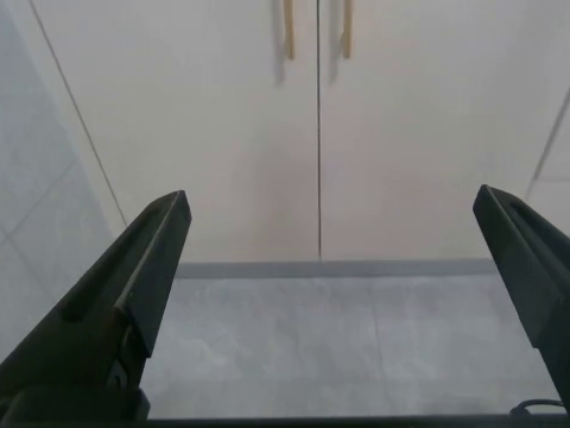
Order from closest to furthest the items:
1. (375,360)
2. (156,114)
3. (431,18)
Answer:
(431,18)
(156,114)
(375,360)

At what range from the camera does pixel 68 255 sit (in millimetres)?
692

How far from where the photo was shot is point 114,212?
798 millimetres

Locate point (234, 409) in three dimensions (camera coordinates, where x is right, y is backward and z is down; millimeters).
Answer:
(-97, -744, 376)

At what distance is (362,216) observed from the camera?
0.79 meters

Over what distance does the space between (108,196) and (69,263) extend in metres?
0.15

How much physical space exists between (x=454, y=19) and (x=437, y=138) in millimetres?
192

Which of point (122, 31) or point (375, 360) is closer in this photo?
point (122, 31)

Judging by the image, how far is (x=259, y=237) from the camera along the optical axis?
835 millimetres

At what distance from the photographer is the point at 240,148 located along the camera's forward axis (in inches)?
27.43

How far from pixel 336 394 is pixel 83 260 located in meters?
0.55

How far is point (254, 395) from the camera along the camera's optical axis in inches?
29.97

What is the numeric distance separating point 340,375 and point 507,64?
636mm

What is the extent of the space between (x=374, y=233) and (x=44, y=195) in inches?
23.90

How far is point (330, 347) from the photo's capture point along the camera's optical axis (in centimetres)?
83.2

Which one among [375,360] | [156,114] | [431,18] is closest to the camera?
[431,18]

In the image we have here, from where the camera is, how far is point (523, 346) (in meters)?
0.80

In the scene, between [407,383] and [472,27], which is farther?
[407,383]

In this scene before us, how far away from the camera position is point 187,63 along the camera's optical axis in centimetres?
60.4

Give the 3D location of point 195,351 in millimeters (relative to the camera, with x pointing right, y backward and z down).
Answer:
(-193, -846, 298)

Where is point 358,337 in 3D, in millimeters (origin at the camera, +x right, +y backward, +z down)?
(162, -848, 272)

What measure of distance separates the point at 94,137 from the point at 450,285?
840mm
